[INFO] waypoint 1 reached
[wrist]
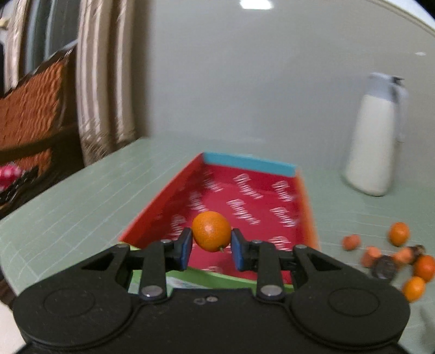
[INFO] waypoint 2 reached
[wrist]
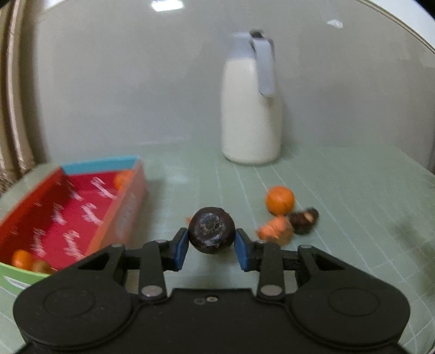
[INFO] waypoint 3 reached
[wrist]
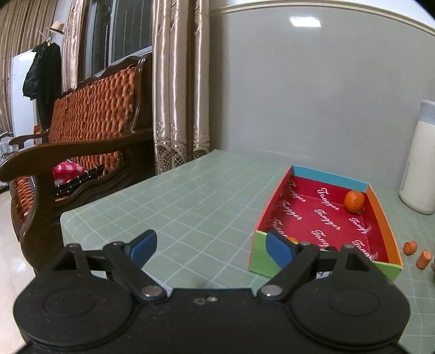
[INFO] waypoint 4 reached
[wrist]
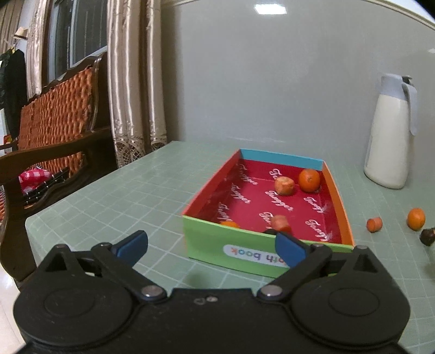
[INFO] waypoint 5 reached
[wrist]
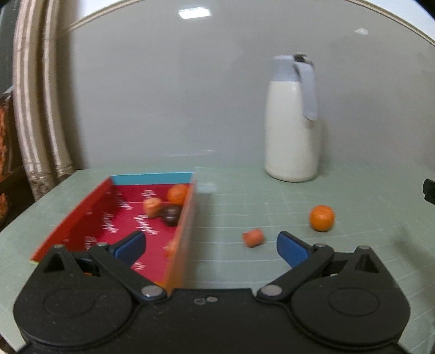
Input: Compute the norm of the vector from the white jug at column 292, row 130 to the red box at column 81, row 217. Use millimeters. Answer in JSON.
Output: {"answer_mm": 396}
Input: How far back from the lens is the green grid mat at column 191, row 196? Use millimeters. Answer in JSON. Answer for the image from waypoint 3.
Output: {"answer_mm": 376}
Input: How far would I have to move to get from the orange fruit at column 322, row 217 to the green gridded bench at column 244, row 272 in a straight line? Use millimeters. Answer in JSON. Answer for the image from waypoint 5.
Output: {"answer_mm": 131}
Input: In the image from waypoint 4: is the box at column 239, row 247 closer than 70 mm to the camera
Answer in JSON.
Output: {"answer": false}
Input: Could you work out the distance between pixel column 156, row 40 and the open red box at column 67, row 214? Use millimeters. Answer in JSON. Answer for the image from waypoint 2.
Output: {"answer_mm": 446}
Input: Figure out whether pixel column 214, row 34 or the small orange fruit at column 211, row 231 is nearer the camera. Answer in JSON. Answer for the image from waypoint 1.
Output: {"answer": "small orange fruit at column 211, row 231"}
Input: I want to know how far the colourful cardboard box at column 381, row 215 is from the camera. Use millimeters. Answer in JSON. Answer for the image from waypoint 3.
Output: {"answer_mm": 212}
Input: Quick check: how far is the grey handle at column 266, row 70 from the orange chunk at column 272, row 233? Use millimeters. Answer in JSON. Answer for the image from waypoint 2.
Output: {"answer_mm": 247}
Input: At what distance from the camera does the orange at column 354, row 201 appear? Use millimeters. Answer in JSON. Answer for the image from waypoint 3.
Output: {"answer_mm": 295}
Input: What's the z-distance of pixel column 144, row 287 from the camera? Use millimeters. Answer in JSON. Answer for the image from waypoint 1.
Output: {"answer_mm": 60}
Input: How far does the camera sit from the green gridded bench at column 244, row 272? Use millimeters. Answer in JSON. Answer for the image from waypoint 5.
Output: {"answer_mm": 215}
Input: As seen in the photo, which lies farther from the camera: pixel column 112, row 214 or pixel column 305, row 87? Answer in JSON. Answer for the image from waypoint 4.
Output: {"answer": "pixel column 305, row 87"}
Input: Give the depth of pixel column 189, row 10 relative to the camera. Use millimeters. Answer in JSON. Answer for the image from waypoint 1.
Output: {"answer_mm": 435}
